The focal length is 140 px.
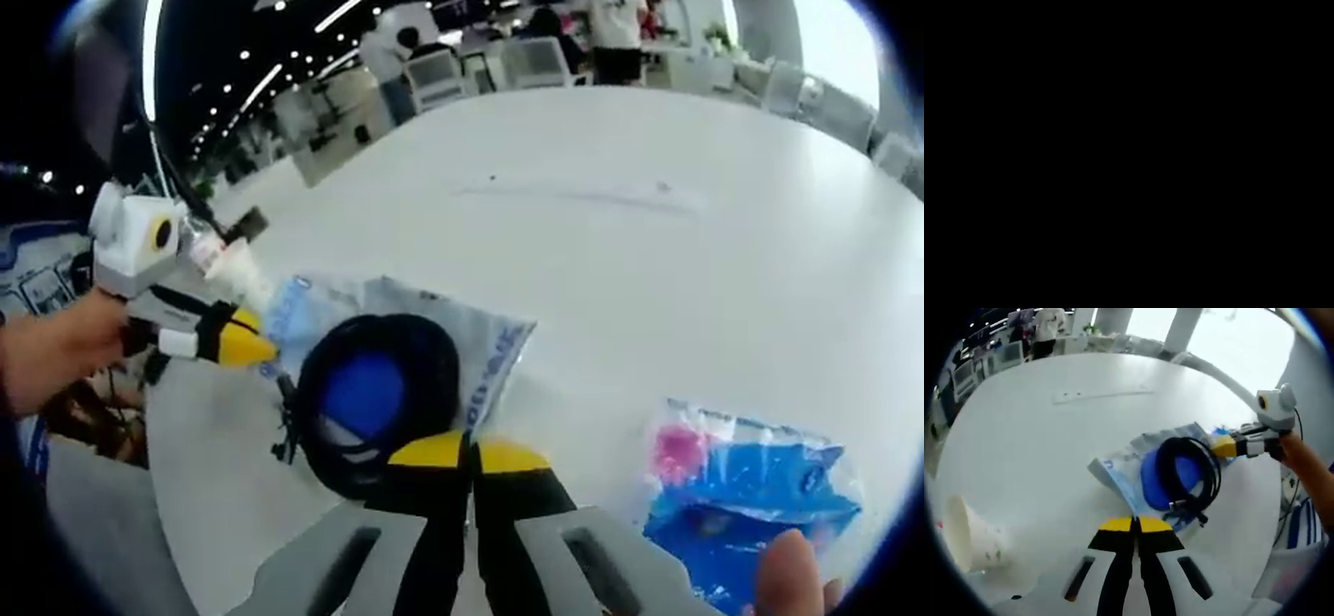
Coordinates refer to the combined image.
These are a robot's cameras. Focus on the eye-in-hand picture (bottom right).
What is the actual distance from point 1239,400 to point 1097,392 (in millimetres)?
1454

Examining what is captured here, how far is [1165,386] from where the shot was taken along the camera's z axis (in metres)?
0.45

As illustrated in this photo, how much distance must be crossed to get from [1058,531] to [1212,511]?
21.9cm

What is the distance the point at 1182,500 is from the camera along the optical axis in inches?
5.57

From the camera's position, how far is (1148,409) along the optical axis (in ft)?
1.01

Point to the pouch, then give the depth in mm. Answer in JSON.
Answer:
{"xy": [1135, 476], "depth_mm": 148}

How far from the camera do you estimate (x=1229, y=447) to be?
17.7 centimetres

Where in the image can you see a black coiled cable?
(1189, 476)

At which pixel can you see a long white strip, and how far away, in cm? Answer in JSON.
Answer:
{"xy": [1100, 394], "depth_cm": 30.2}

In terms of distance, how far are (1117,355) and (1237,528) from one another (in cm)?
95.7

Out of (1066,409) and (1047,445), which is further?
(1066,409)

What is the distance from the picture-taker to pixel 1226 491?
0.21 m

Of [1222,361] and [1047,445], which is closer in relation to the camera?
[1047,445]

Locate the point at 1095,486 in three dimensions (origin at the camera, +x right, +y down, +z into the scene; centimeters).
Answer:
(-4.9, 3.6, 16.3)

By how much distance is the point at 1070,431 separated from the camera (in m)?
0.21

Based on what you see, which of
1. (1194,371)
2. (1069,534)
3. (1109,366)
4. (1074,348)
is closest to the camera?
(1069,534)

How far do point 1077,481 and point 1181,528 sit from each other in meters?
0.14

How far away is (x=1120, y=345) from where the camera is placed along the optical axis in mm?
1796

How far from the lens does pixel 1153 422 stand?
0.28 m

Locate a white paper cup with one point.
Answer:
(969,533)

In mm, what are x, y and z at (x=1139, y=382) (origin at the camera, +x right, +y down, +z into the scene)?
(18, -258, 411)
